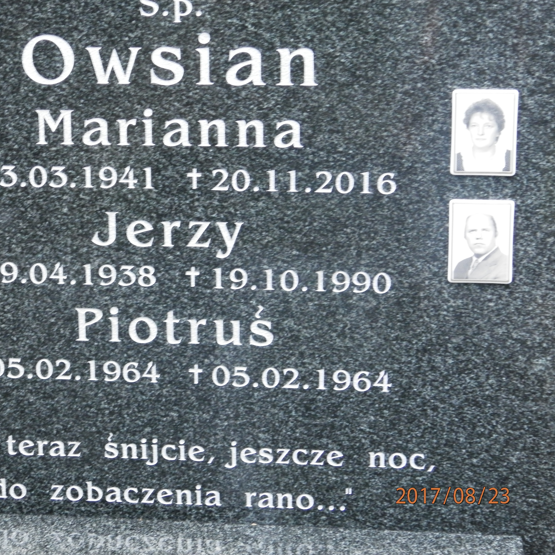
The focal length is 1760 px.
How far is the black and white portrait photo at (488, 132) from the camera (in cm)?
241.8
